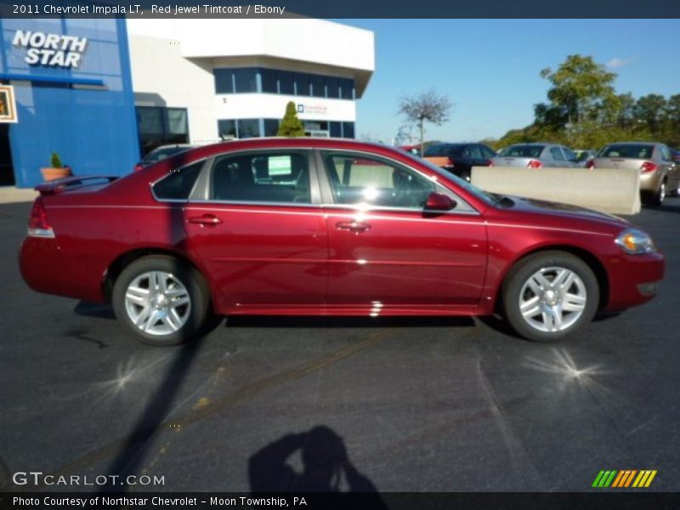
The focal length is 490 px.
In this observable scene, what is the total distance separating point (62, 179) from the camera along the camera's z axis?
432cm

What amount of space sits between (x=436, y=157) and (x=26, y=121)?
15010 mm

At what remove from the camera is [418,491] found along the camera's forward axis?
7.32 feet

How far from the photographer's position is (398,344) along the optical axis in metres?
3.84

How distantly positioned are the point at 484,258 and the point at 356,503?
209 cm

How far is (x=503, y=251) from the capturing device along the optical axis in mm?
3648

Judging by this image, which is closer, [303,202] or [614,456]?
[614,456]

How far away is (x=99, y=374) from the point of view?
3.41 metres

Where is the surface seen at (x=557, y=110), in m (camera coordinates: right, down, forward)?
(13.27, -8.81, 29.89)

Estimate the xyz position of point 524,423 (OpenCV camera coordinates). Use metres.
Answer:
(1.04, 0.95, 2.74)

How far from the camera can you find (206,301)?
3.86 m

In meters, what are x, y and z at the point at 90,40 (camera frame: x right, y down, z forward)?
(-9.85, -8.47, 19.31)

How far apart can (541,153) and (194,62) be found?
21.5 m

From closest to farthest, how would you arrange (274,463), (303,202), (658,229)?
(274,463) < (303,202) < (658,229)

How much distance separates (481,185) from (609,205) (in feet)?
10.8

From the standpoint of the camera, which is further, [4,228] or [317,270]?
[4,228]

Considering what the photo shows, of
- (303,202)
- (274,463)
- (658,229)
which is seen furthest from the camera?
(658,229)

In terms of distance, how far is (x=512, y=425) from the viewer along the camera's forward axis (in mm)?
2730

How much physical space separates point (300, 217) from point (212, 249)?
0.71 metres

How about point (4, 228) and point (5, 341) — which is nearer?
point (5, 341)

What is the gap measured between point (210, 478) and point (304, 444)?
504 millimetres

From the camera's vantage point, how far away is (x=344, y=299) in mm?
3785

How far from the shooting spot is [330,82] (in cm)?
3462
